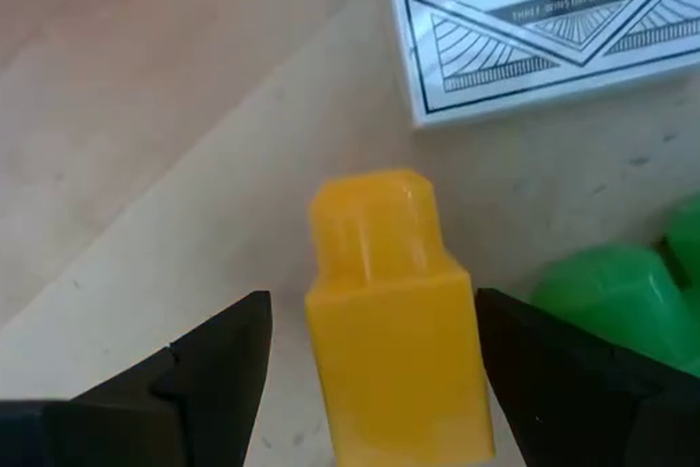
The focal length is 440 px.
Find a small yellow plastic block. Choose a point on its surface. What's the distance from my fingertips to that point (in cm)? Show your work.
Where the fingertips would meet: pixel (369, 304), depth: about 11.0 cm
Small yellow plastic block: pixel (390, 297), depth: about 7.8 cm
Forward = object depth - fingertip depth = 7.8 - 11.0 = -3.2 cm
Right of the fingertips: about 0.1 cm
Down from the fingertips: about -0.6 cm
Distance = sqrt(forward^2 + right^2 + down^2) = sqrt((-3.2)^2 + 0.1^2 + (-0.6)^2) = 3.3 cm
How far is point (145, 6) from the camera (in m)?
0.104
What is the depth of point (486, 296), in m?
0.101
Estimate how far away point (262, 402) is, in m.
0.121
